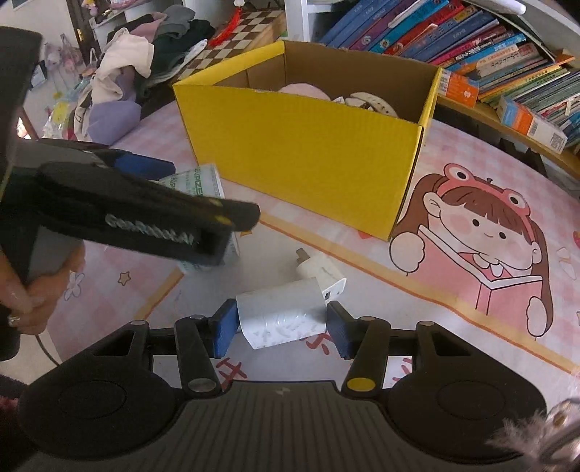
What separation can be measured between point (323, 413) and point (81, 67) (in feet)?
8.832

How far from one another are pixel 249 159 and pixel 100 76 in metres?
0.415

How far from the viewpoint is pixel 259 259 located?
23.3 cm

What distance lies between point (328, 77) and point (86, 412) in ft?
1.388

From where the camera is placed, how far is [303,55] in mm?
329

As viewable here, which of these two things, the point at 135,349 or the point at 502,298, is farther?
the point at 502,298

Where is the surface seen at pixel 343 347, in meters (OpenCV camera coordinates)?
(0.024, 0.040, 0.097)

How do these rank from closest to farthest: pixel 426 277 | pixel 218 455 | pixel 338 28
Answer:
pixel 218 455, pixel 426 277, pixel 338 28

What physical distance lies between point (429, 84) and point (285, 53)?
216 mm

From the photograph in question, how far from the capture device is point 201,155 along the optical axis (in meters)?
0.294

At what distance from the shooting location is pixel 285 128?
199 mm

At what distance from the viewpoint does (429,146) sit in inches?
12.84

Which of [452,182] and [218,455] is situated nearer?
[218,455]

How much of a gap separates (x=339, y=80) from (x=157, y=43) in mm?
440

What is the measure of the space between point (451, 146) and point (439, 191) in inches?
4.81

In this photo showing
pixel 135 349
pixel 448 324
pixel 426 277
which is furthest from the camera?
pixel 426 277

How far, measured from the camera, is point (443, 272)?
0.207 meters

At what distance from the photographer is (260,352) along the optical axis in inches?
7.22

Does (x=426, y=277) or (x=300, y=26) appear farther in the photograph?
(x=300, y=26)

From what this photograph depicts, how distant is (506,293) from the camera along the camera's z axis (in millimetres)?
185

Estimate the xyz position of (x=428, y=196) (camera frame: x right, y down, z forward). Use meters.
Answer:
(0.162, -0.050, 0.264)

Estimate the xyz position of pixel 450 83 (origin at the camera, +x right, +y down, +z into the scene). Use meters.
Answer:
(0.289, -0.271, 0.336)

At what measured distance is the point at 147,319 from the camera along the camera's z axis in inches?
8.02
